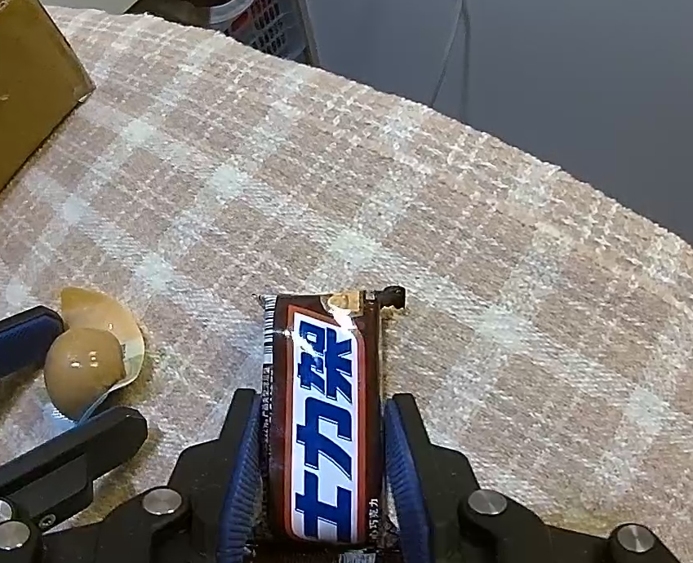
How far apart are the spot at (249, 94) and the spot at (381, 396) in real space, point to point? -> 12.2 cm.
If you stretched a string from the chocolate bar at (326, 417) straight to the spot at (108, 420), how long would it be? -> 5.8 cm.
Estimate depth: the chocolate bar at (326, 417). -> 10.9 cm.
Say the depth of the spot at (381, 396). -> 11.6 cm.
